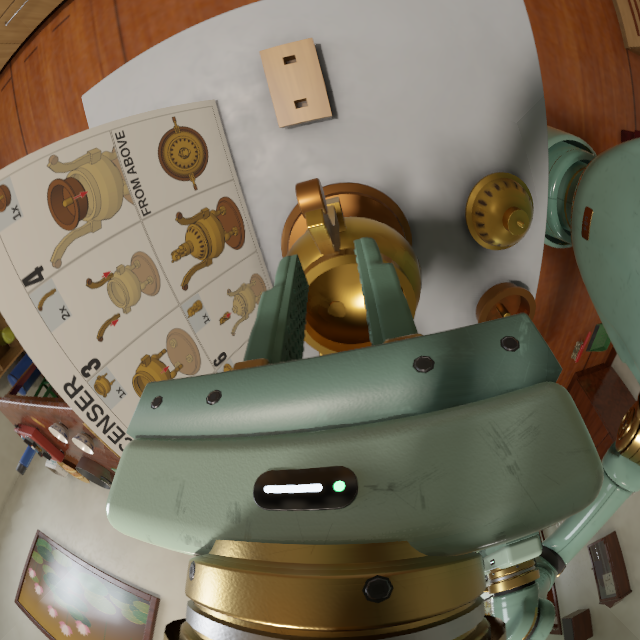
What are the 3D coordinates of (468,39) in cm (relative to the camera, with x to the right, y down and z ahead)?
(18.0, -33.9, 20.1)

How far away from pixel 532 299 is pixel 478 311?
9.3 centimetres

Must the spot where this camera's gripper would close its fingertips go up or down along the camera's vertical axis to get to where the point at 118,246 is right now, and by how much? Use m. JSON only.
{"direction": "up", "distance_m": 0.039}

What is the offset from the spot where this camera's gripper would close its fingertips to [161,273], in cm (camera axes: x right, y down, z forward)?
(-16.9, -1.8, 11.9)

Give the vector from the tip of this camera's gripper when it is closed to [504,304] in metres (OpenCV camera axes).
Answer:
(0.297, 0.004, 0.261)

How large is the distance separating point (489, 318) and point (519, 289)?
3.26 inches

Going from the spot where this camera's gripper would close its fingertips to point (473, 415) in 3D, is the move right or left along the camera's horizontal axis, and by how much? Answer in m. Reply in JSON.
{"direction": "right", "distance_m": 0.022}

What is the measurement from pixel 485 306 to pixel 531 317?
0.101 m

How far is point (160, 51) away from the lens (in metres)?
0.218

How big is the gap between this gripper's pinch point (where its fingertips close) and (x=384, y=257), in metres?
0.093

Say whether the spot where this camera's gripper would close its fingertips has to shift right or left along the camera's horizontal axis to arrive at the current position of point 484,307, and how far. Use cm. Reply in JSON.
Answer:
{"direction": "right", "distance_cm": 23.6}

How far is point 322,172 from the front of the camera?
32.4 centimetres

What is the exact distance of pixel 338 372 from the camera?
2.51 inches

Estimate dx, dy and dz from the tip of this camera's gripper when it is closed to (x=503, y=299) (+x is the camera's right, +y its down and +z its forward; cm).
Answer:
(29.1, -0.3, 25.6)

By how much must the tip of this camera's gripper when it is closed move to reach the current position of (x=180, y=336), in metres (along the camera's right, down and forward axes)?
(-0.161, 0.048, 0.151)

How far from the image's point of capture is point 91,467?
1029 millimetres

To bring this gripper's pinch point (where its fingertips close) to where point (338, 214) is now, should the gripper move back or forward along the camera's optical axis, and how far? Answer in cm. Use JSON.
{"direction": "forward", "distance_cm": 7.4}

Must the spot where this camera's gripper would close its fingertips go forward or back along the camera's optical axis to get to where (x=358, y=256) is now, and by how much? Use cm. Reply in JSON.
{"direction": "back", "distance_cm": 2.3}

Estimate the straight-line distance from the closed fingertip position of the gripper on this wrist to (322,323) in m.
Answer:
0.189

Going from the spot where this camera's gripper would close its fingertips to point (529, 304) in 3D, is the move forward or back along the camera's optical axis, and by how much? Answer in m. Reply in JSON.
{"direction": "forward", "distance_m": 0.222}
